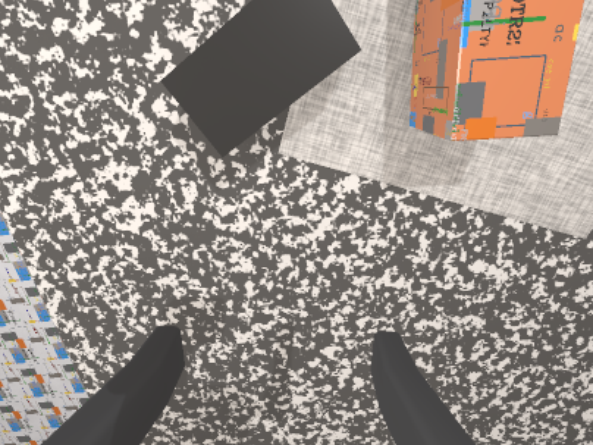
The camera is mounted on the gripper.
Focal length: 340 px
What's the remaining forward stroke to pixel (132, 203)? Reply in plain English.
The fingertips would draw even with pixel (132, 203) after a forward move of 0.166 m.
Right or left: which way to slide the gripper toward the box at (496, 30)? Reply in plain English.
To center on the box at (496, 30), the arm must translate right.
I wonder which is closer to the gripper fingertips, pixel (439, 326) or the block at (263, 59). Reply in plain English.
Of pixel (439, 326) and the block at (263, 59), the one the claw is nearest to is the block at (263, 59).
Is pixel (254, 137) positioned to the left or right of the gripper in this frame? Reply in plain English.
The lateral correction needed for pixel (254, 137) is to the left.
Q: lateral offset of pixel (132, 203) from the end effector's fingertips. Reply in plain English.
The left/right gap between the gripper fingers and pixel (132, 203) measures 0.137 m to the left.
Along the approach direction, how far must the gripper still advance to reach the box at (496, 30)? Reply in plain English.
The remaining forward travel before the fingers are even with the box at (496, 30) is 0.084 m.
